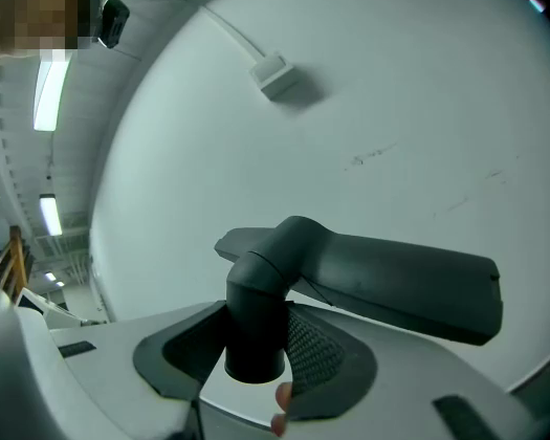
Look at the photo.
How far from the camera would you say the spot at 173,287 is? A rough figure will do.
56 centimeters.

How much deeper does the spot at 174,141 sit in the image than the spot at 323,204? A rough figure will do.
16 centimeters.

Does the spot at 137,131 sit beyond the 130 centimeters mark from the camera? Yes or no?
No.

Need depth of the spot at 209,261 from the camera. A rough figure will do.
45 centimeters.

